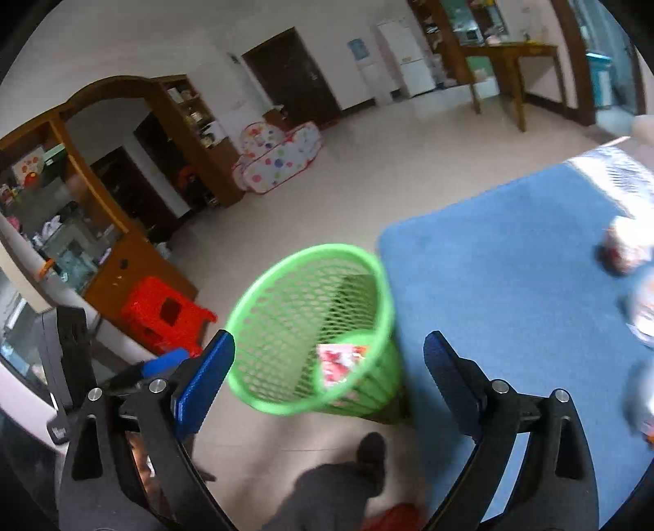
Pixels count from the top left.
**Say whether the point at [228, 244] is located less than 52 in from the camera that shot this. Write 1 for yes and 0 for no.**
0

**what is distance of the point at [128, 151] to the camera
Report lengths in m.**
2.960

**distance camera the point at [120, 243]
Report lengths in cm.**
126.6

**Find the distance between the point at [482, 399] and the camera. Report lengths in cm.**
6.2

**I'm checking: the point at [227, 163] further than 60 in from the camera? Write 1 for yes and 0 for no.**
1

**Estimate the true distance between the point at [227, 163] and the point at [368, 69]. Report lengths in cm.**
278.3

